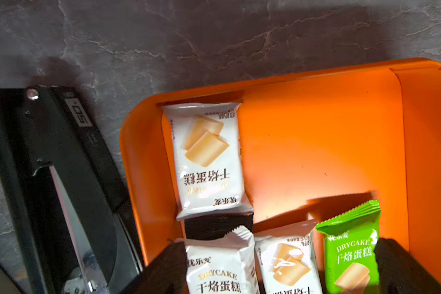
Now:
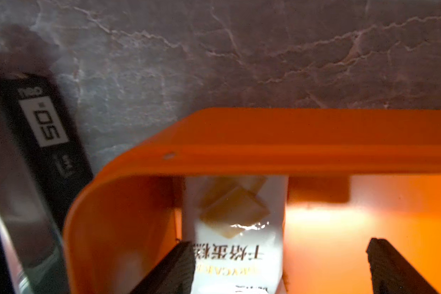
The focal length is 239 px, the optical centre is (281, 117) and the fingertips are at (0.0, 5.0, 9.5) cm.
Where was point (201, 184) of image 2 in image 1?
[183, 134]
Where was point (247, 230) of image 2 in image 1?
[216, 159]
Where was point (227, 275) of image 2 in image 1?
[208, 192]
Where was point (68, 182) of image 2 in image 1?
[97, 149]
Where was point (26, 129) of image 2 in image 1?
[70, 115]
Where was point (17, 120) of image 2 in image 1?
[65, 109]
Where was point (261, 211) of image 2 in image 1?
[224, 145]
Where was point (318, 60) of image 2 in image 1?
[246, 52]
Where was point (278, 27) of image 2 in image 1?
[219, 36]
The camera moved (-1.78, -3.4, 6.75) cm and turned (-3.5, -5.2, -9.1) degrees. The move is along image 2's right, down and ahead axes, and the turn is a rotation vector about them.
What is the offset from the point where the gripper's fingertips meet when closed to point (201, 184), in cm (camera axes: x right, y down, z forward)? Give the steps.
Same point in image 1: (183, 134)
Lens distortion: small
Corrected for the turn = (183, 134) rotated by (3.5, 5.2, 9.1) degrees = (207, 106)
Disparity in y = 106 - 184 = -78 px
Pixels from centre = 106 - 117 = -11 px
Depth = (focal length * move down - pixels from centre * move ahead) / disparity = (239 * (-3.4) - (-11) * 6.75) / (-78) = (-812.6 - (-74.25)) / (-78) = -738.35 / (-78) = 9.5 cm
Right of the camera ≈ -3.2 cm
Down from the camera ≈ 2.5 cm
From the fingertips = (right, down, depth) - fingertips = (-3.2, 2.5, 9.5) - (0.0, 5.0, 9.5) = (-3.2, -2.5, 0.0) cm
Between the fingers? no
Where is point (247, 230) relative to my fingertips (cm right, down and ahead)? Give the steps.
Same point in image 1: (216, 159)
Lens distortion: small
Corrected for the turn = (216, 159) rotated by (3.5, 5.2, 9.1) degrees = (235, 135)
Disparity in y = 135 - 230 = -95 px
Pixels from centre = 135 - 117 = 18 px
Depth = (focal length * move down - pixels from centre * move ahead) / disparity = (239 * (-3.4) - 18 * 6.75) / (-95) = (-812.6 - 121.5) / (-95) = -934.1 / (-95) = 9.8 cm
Right of the camera ≈ -1.4 cm
Down from the camera ≈ 4.4 cm
From the fingertips = (right, down, depth) - fingertips = (-1.4, 4.4, 9.8) - (0.0, 5.0, 9.5) = (-1.4, -0.6, 0.3) cm
Between the fingers? maybe
